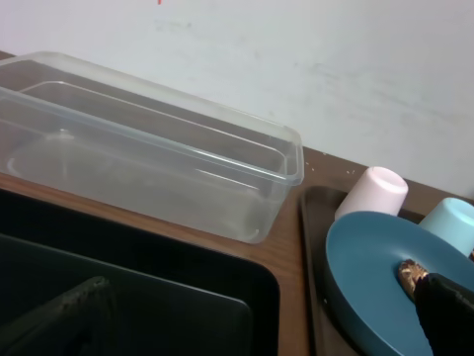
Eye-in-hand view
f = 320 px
> Tell me the sideways distance I'd have to cover to line up with the dark blue plate located at column 374, row 238. Answer in mm.
right by 131
> Determine the axial distance between the fingertips and the dark blue plate located at column 374, row 238. Answer in mm. Digits only.
245
